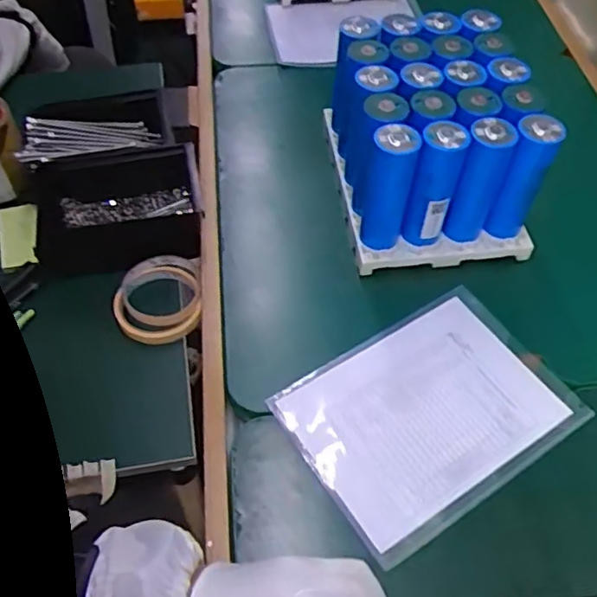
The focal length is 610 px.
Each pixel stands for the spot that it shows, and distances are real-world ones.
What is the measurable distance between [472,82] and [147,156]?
1.143ft

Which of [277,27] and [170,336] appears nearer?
[170,336]

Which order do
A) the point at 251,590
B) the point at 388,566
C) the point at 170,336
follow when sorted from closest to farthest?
the point at 251,590, the point at 388,566, the point at 170,336

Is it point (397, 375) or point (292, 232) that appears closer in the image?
point (397, 375)

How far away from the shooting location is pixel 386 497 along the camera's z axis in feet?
1.586

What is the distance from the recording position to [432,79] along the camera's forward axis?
56.8 cm

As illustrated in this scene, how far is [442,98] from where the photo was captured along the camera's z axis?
21.61 inches

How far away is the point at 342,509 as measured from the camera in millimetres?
478

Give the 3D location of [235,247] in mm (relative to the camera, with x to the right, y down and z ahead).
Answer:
(-66, -54, 643)

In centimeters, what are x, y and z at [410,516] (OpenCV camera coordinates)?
(8.7, 17.0, 47.5)

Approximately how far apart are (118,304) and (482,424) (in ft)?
1.193

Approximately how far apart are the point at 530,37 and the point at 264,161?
2.991ft

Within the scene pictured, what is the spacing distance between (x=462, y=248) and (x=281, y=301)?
0.189 meters

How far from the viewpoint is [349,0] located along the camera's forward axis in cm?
92.5

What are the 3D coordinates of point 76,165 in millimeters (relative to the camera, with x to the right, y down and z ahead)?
(-242, -145, 666)

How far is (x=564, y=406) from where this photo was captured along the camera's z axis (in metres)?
0.532

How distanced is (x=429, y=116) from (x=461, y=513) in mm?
333

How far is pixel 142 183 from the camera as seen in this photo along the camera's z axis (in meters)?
0.689

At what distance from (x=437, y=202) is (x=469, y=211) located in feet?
0.145

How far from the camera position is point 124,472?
54.4cm

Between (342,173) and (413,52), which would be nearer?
(413,52)

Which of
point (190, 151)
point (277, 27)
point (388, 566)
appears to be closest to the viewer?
point (388, 566)

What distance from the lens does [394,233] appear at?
60.0 centimetres
